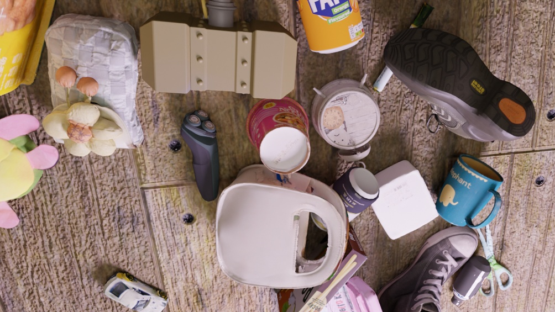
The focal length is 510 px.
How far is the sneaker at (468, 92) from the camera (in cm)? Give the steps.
Opposite edges: (395, 33), (517, 139)
True size parallel to the image plane ≈ 24.5 cm
Size in the image = √((517 − 395)² + (139 − 33)²) = 162 px
Distance = focal length × true size / size in the image = 510 × 24.5 / 162 = 77.1 cm
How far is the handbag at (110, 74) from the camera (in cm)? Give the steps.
Opposite edges: (116, 19), (116, 148)
True size parallel to the image plane ≈ 16.5 cm
Size in the image = 148 − 19 = 129 px
Distance = focal length × true size / size in the image = 510 × 16.5 / 129 = 65.2 cm
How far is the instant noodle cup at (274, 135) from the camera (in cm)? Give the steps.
Opposite edges: (285, 96), (285, 174)
True size parallel to the image plane ≈ 11.2 cm
Size in the image = 174 − 96 = 78 px
Distance = focal length × true size / size in the image = 510 × 11.2 / 78 = 73.2 cm
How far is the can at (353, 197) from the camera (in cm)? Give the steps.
Opposite edges: (316, 226), (373, 174)
True size parallel to the image plane ≈ 12.3 cm
Size in the image = √((373 − 316)² + (226 − 174)²) = 77 px
Distance = focal length × true size / size in the image = 510 × 12.3 / 77 = 81.5 cm
